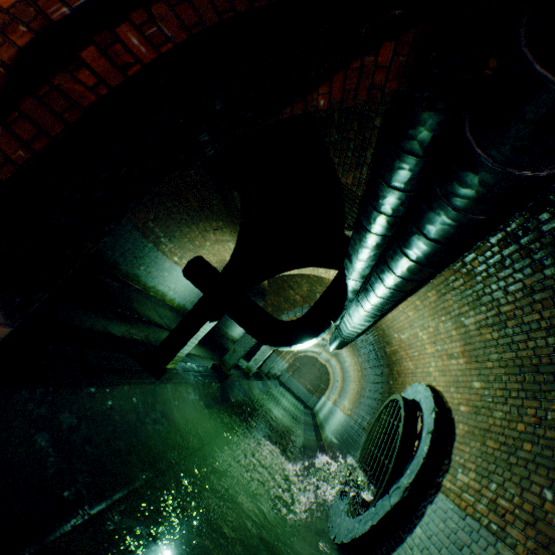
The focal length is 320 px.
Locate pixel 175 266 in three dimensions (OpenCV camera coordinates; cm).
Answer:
(-439, -44, 1385)

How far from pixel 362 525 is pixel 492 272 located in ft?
14.3

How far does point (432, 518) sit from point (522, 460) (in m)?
1.55

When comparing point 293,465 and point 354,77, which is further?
point 293,465

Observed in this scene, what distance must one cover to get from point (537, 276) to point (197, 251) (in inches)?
495

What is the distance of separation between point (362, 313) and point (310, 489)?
5.45 meters

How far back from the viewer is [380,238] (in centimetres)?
421

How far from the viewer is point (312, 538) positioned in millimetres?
5643

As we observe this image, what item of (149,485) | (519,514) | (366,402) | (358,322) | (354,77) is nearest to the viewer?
(354,77)

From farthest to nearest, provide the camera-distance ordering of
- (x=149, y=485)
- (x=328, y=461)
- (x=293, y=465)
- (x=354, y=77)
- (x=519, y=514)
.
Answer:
1. (x=328, y=461)
2. (x=293, y=465)
3. (x=149, y=485)
4. (x=519, y=514)
5. (x=354, y=77)

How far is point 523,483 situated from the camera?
325 cm

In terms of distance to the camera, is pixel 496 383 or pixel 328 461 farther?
pixel 328 461

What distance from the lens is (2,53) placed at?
4.52 feet

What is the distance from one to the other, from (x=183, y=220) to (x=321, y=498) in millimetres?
9611

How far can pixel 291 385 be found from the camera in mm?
34421

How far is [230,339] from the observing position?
2822 centimetres

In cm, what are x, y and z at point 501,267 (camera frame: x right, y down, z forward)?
(261, -11, 376)

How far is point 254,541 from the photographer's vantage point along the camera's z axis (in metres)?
4.74

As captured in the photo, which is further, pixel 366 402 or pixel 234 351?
pixel 366 402

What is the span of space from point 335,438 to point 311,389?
71.9 feet

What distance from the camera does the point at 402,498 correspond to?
469 cm

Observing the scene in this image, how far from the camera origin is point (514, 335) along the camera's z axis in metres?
3.90

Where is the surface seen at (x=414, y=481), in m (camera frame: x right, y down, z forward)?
(2.05, 3.05, 4.72)
